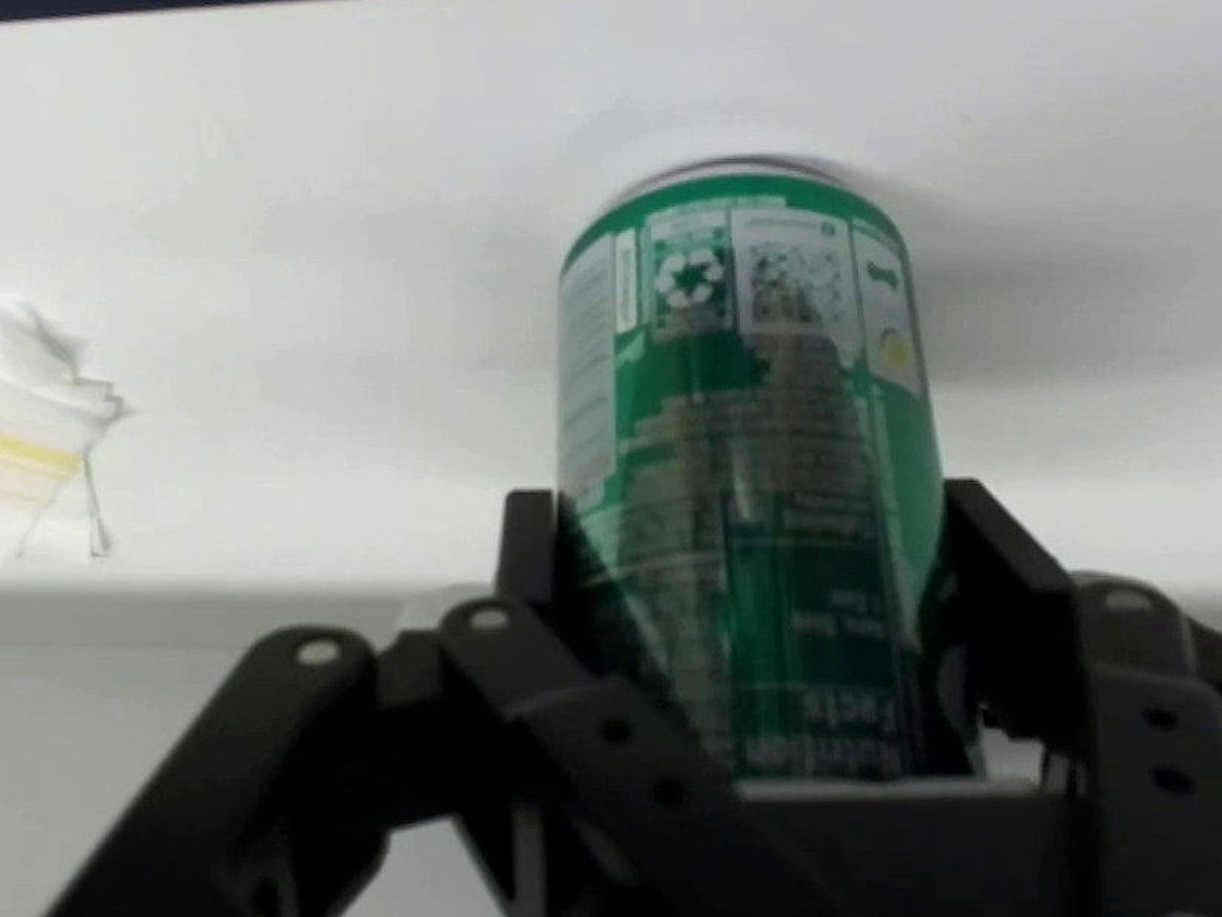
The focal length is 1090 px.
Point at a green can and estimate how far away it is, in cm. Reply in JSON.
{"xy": [748, 429], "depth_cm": 14.0}
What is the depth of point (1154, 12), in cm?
13.7
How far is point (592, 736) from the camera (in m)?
0.095
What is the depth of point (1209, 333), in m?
0.199
